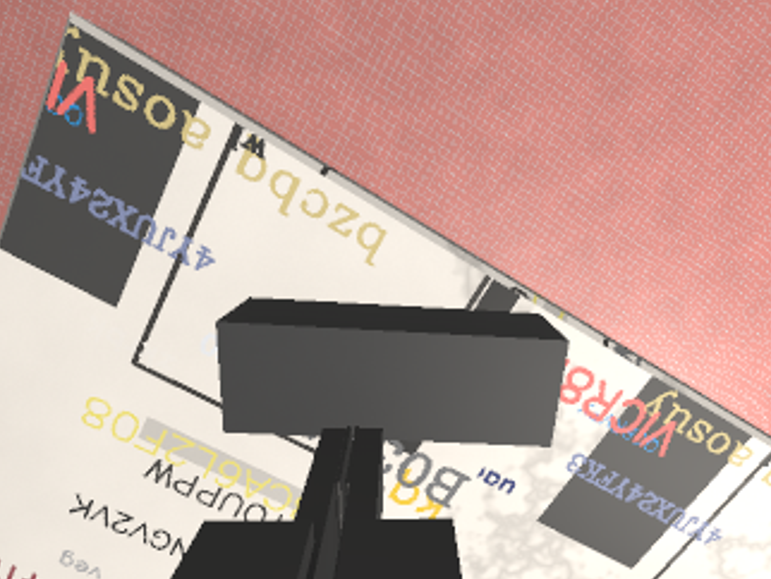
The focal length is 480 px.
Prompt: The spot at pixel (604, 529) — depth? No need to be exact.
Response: 16 cm

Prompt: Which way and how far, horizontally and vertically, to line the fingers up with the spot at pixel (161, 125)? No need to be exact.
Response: Left: 5 cm, up: 7 cm

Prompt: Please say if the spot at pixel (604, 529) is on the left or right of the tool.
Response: Right

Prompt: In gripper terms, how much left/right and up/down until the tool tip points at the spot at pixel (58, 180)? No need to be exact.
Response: Left: 8 cm, up: 6 cm

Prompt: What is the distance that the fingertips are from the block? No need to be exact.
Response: 2 cm

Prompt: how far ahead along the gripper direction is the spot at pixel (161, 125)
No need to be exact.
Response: 4 cm

